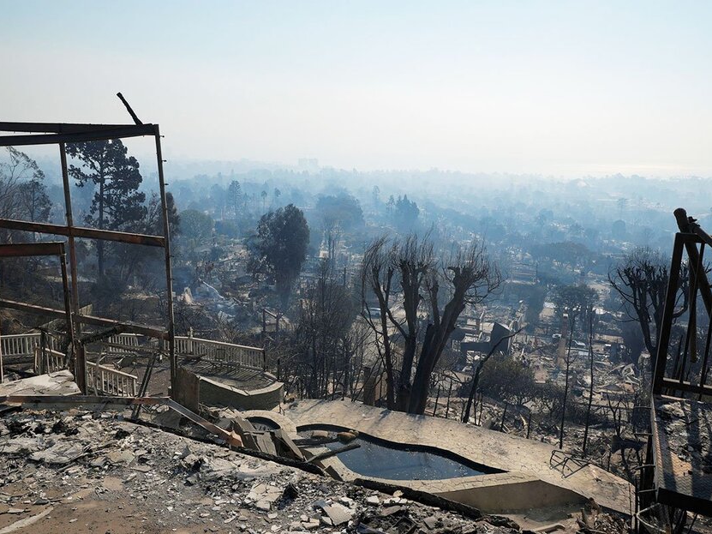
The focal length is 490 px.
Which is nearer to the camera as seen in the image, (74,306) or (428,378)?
(74,306)

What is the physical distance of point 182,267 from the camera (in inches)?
2085

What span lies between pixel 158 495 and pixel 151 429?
1.38 m

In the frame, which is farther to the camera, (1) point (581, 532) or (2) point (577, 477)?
(2) point (577, 477)

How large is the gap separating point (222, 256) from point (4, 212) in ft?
118

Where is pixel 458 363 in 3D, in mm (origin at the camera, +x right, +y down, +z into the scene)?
(7159, 6682, 34119)

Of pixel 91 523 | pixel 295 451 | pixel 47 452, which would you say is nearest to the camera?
pixel 91 523

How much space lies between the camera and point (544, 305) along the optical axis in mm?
62381

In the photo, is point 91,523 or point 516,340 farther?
point 516,340

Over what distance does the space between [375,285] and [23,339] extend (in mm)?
10312

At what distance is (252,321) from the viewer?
132 ft

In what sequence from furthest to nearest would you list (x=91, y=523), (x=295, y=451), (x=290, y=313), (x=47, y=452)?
(x=290, y=313) → (x=295, y=451) → (x=47, y=452) → (x=91, y=523)

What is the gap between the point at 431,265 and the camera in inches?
700

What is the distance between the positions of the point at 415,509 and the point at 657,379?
2.57m

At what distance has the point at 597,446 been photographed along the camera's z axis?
19523 millimetres

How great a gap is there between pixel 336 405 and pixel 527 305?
170ft

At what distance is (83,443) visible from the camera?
5455mm

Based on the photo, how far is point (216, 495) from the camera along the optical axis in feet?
15.3

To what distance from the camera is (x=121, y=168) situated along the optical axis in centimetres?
3282

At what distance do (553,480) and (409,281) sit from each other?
8864mm

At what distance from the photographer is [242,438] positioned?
7.51m

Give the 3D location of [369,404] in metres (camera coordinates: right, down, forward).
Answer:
(0.49, 4.87, 17.49)

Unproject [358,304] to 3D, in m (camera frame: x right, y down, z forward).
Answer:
(0.22, 3.05, 39.76)
